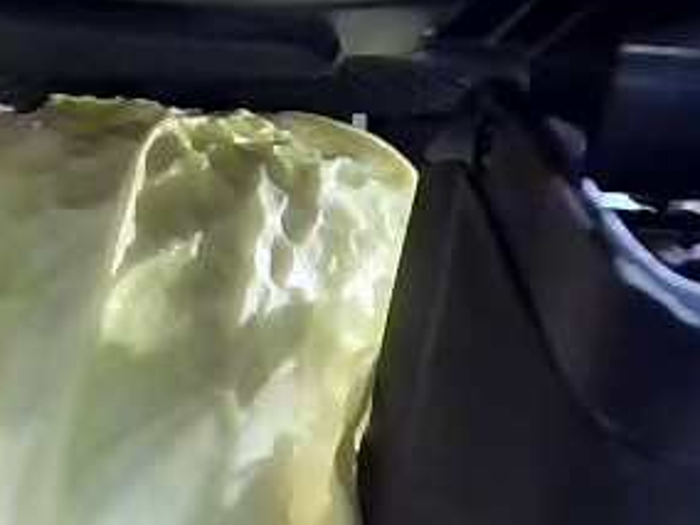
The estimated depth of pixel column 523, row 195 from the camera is 5.5 cm.
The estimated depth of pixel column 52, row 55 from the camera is 6.0 cm.
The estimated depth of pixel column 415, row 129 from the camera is 10.4 cm.
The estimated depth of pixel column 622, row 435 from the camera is 4.9 cm.
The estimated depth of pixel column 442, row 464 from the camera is 6.7 cm.
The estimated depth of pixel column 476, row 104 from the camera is 6.5 cm.
